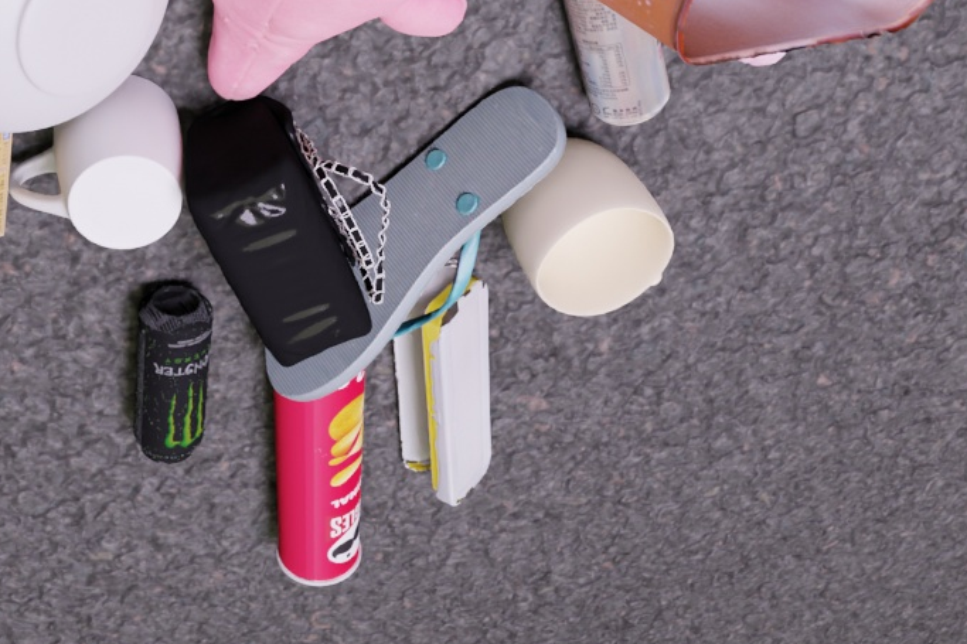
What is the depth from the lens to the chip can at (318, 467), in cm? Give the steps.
Edges: (319, 398), (318, 585)
Actual size across the view ≈ 14.3 cm
Size in pixels = √((319 − 318)² + (585 − 398)²) = 187 px
Focal length ≈ 1300 px
Distance = focal length × actual size / size in pixels = 1300 × 14.3 / 187 = 99.4 cm
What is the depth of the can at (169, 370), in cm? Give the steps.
Edges: (176, 279), (170, 462)
Actual size across the view ≈ 13.1 cm
Size in pixels = √((176 − 170)² + (462 − 279)²) = 183 px
Distance = focal length × actual size / size in pixels = 1300 × 13.1 / 183 = 93.1 cm
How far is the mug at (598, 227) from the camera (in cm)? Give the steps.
Edges: (536, 185), (644, 292)
Actual size across the view ≈ 10.4 cm
Size in pixels = √((644 − 536)² + (292 − 185)²) = 152 px
Distance = focal length × actual size / size in pixels = 1300 × 10.4 / 152 = 88.9 cm
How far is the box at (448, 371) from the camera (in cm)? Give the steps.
Edges: (444, 266), (449, 505)
Actual size across the view ≈ 18.2 cm
Size in pixels = √((449 − 444)² + (505 − 266)²) = 239 px
Distance = focal length × actual size / size in pixels = 1300 × 18.2 / 239 = 99.0 cm
